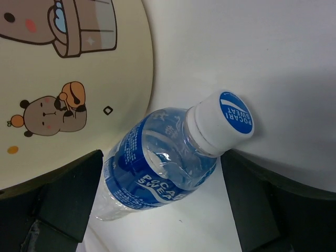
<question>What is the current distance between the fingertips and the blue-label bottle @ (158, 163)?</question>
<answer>0.030 metres</answer>
